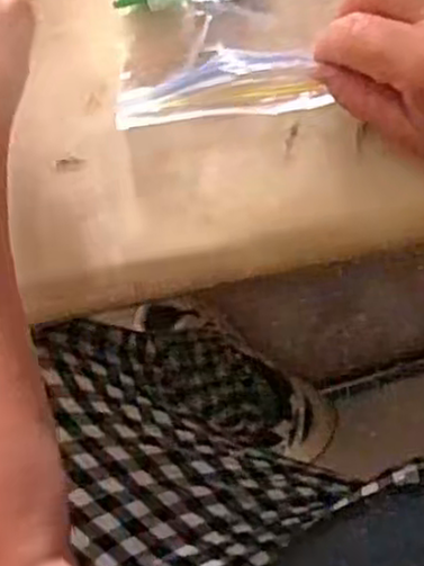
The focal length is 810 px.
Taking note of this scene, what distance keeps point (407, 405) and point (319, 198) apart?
1.520 feet

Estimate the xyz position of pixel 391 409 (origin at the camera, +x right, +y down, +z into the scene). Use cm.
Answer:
(18.0, 12.7, 81.2)

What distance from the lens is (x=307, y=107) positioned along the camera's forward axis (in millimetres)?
398

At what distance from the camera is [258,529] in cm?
47.4

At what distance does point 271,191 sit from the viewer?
0.41m

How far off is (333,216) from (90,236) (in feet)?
0.40

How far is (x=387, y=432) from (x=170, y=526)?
1.319 ft

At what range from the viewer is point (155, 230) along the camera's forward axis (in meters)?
0.41

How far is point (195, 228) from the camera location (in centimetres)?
40.8

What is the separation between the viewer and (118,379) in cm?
49.6

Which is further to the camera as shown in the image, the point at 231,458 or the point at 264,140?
the point at 231,458

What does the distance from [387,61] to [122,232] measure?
0.502 ft

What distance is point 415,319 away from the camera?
2.700 feet

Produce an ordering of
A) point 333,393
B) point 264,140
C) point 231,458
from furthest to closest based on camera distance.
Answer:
point 333,393, point 231,458, point 264,140

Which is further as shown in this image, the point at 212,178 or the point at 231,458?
the point at 231,458

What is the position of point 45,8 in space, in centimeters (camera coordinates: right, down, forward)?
(-8.6, -14.1, 42.3)

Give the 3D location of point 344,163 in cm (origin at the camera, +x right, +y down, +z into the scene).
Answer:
(6.4, -5.8, 39.9)

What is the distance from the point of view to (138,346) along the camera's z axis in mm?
532

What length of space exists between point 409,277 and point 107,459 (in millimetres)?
463

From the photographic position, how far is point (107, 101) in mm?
414

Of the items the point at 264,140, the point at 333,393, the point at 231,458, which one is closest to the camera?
the point at 264,140
